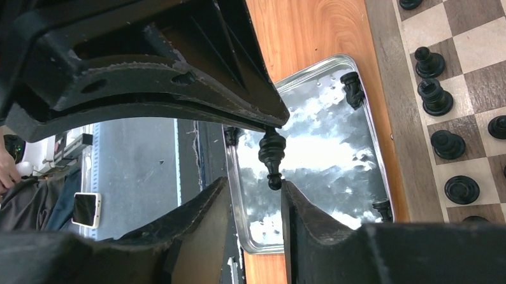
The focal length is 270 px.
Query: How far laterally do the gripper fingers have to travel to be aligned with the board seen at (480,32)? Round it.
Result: Right 16 cm.
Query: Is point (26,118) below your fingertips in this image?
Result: No.
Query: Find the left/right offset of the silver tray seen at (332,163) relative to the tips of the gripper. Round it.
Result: Right 7 cm.
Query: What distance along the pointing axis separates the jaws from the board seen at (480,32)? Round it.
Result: 11 cm.
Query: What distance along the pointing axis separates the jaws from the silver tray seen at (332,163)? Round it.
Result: 8 cm.
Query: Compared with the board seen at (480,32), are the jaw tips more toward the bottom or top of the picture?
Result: Bottom.
